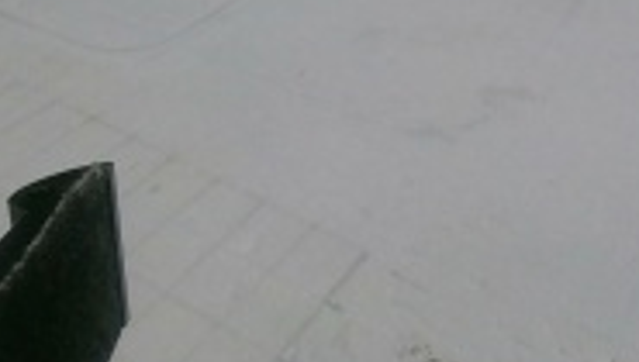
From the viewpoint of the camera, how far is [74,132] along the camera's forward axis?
26.8cm

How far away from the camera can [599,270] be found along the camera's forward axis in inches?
8.99

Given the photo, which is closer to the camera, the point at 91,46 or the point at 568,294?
the point at 568,294

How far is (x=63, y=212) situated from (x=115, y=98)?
0.691 ft

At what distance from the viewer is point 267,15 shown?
0.339 metres

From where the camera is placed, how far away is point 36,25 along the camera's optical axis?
1.065 feet

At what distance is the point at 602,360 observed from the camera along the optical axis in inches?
8.00

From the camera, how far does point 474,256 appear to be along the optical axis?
0.231 metres

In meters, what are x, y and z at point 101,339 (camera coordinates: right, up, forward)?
(-0.027, -0.020, 0.094)

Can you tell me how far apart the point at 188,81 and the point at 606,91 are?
16.9 cm

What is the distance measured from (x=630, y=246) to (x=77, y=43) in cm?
22.9

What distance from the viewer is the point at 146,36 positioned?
322 millimetres

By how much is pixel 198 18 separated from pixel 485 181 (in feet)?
0.502

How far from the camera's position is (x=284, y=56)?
0.314m

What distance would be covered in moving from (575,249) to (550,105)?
0.080 metres

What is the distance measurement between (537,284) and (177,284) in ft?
0.347

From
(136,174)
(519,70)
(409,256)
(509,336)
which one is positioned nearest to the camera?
(509,336)

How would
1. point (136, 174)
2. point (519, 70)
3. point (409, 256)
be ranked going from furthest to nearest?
point (519, 70) > point (136, 174) > point (409, 256)

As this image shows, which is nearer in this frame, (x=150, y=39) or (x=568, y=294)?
(x=568, y=294)

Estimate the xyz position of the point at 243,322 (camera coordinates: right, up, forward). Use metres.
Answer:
(-0.021, -0.039, 0.208)

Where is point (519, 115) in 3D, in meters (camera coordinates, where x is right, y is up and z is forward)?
(0.077, 0.025, 0.288)

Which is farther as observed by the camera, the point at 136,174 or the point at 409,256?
the point at 136,174

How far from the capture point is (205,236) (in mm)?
232
